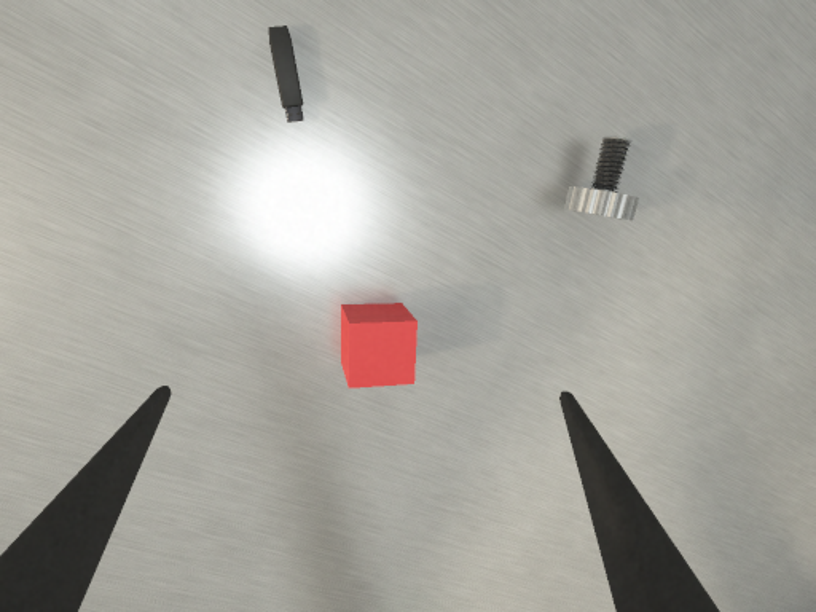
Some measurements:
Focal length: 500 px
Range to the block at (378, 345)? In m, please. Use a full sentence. Measured from the camera, the block at (378, 345) is 0.256 m away.
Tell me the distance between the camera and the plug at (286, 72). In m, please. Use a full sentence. In this image, the depth of the plug at (286, 72) is roughly 0.236 m.
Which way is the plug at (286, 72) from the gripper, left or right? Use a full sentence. The plug at (286, 72) lies to the gripper's left.
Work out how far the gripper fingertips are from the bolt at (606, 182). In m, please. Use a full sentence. Distance from the claw tips to the bolt at (606, 182) is estimated at 0.205 m.
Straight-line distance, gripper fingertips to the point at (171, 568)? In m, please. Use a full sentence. From the fingertips, the distance to the point at (171, 568) comes to 0.251 m.
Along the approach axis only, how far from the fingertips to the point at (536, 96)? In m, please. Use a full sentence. Along where the gripper points, the separation between its tips and the point at (536, 96) is 0.196 m.
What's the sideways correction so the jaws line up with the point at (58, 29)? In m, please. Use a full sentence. Centering the tool tip on the point at (58, 29) calls for a sideways translation of 0.142 m left.
